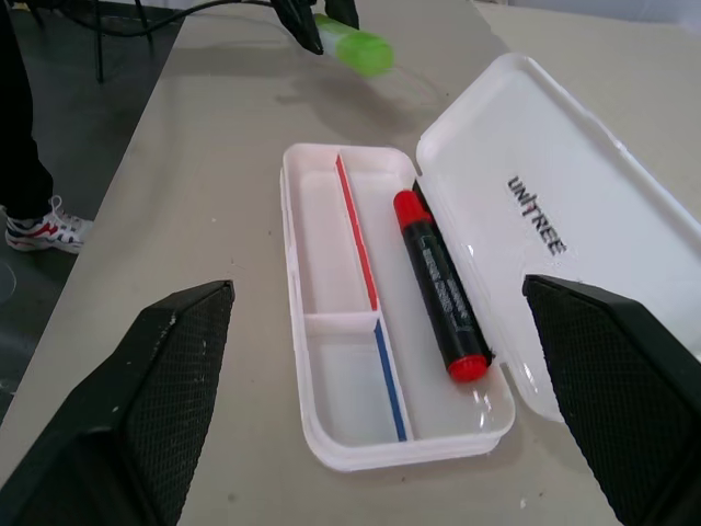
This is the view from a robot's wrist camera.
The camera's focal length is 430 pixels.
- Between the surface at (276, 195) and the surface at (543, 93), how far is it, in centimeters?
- approx. 16.4 centimetres
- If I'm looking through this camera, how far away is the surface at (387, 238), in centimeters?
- approx. 25.6 centimetres
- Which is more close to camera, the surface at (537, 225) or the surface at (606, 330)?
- the surface at (606, 330)
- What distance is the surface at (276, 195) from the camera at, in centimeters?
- approx. 27.9 centimetres
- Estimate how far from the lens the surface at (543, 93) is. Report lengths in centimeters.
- approx. 22.5 centimetres
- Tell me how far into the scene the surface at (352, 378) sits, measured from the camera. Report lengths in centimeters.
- approx. 19.4 centimetres
